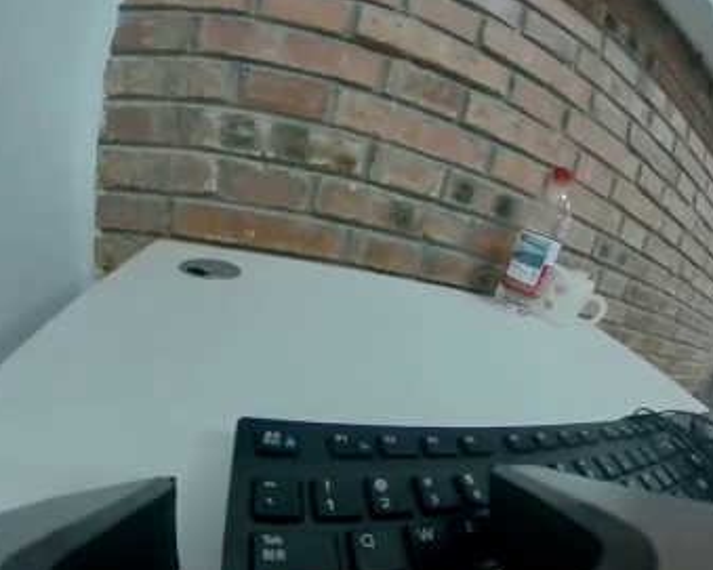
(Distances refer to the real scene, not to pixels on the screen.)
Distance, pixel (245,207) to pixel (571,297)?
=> 498 millimetres.
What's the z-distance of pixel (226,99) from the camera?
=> 345 millimetres.
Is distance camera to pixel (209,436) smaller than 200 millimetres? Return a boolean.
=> True
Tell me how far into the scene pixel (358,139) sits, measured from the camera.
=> 400 millimetres.
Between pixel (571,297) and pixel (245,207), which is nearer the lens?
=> Pixel (245,207).
